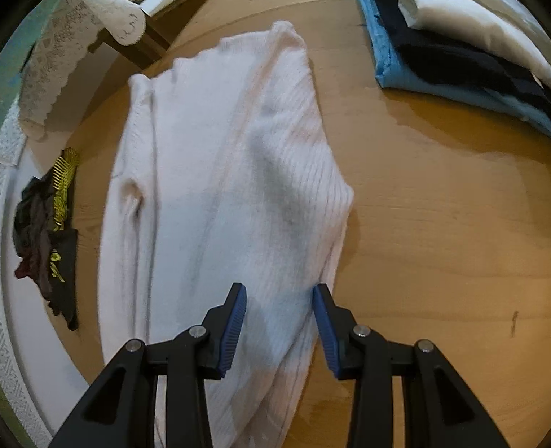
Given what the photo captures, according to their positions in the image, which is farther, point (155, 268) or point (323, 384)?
point (155, 268)

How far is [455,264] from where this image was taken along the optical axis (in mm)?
99

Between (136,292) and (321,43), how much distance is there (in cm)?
30.6

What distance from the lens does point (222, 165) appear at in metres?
0.163

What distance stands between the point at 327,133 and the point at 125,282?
219 millimetres

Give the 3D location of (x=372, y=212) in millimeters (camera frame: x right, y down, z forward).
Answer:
(58, -7, 125)

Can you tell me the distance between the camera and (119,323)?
16.8 cm

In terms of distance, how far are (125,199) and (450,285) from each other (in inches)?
11.08

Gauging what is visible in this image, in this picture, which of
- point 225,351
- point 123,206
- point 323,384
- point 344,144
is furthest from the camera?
point 123,206

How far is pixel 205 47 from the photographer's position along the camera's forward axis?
0.752 ft

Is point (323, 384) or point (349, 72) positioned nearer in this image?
point (323, 384)

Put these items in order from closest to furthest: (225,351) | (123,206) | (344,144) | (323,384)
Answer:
(225,351) < (323,384) < (344,144) < (123,206)

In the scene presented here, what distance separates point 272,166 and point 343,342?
0.352ft

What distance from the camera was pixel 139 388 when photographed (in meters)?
0.046

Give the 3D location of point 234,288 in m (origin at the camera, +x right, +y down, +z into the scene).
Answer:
(-0.021, 0.033, 0.110)

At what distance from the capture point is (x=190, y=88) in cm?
20.3

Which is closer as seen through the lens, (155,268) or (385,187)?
(385,187)

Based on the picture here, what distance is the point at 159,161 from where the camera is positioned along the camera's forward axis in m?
0.187

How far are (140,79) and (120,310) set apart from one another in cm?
31.8

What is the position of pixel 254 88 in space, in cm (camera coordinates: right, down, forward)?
(-1.9, -12.0, 17.0)

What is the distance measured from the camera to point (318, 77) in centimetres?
16.3

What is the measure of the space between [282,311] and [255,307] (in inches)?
0.69

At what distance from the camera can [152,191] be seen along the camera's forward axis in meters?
0.180
